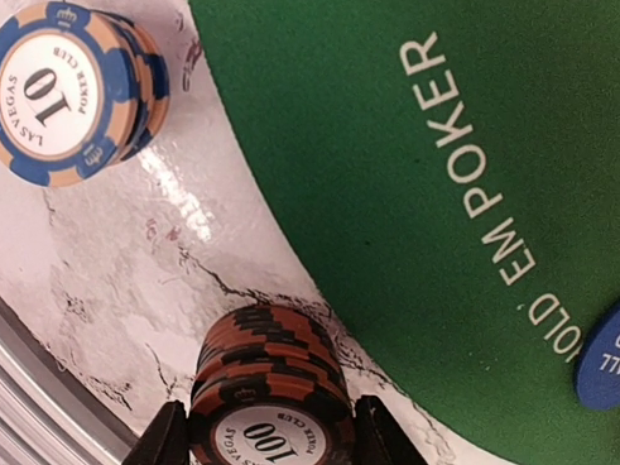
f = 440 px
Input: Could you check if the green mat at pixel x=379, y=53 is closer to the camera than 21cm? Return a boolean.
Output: True
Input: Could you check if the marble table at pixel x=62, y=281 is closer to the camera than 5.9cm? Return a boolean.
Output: False
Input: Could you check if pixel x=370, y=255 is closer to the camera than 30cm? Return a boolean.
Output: True
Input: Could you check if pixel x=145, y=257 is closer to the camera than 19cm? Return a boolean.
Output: True
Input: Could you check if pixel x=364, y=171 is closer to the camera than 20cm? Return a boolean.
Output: True
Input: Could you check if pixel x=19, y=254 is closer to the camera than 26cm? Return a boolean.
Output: True
